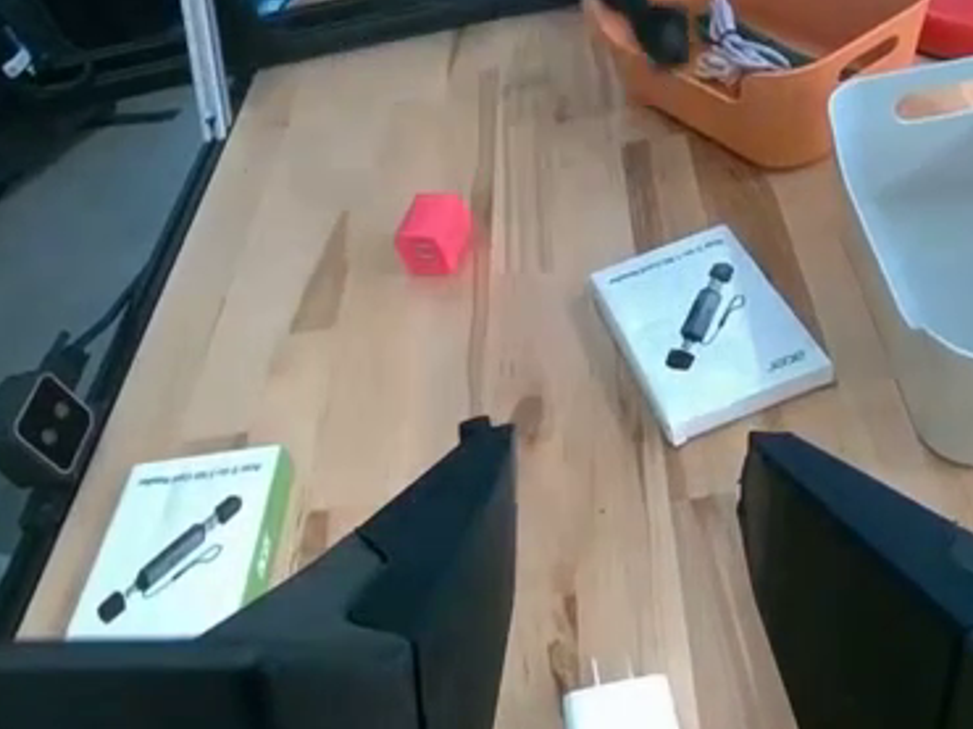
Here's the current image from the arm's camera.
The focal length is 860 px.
If the image is turned a quarter turn counterclockwise, does the pink block located at 432,235 end up lower or higher than the white charger?
Lower
Assuming the white charger and the pink block located at 432,235 were identical in real size, which would cover fewer pixels, the white charger or the pink block located at 432,235?
The pink block
If the gripper needs to reach the pink block located at 432,235, does it go right or left from the camera's viewpoint?
Left
